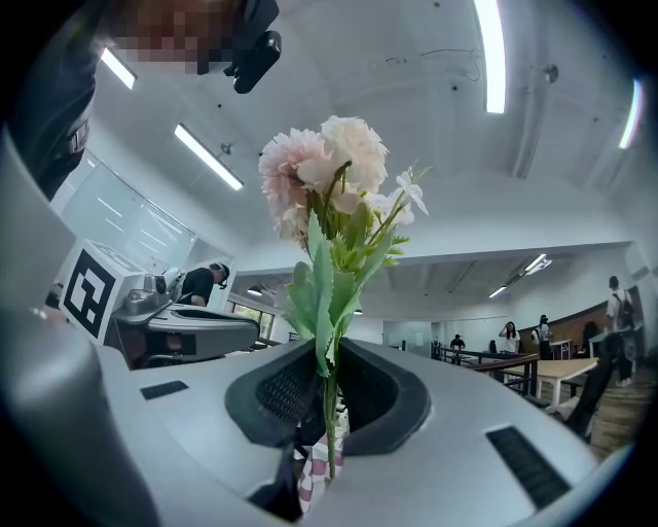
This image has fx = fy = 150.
What's the camera-distance offset of the point at <262, 257> beyond the point at <434, 172>? Use m. 1.09
distance camera the point at <200, 250>
Use m. 3.02
Say whether the point at <240, 129> sits closer to the lens than the point at <260, 233> does. yep
Could you estimate how far the point at <414, 138> is from the camera? Use m. 2.01
What's the distance between the point at <260, 233> and the point at <262, 257>? Use m. 0.96
